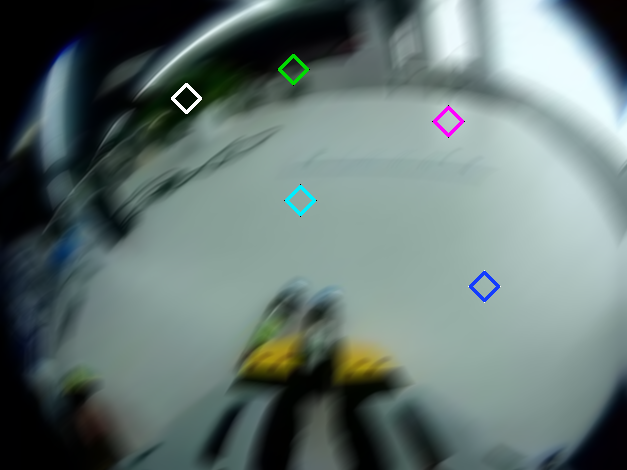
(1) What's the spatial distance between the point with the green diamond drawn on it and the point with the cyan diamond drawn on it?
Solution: 164.4 inches
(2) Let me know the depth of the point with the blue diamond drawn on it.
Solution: 4.9 inches
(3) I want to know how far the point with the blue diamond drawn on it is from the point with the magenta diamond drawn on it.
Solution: 15.7 inches
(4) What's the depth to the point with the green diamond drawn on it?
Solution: 113.0 inches
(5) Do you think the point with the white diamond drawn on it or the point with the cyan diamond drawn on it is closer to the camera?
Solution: The point with the cyan diamond drawn on it
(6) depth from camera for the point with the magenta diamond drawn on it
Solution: 13.4 inches
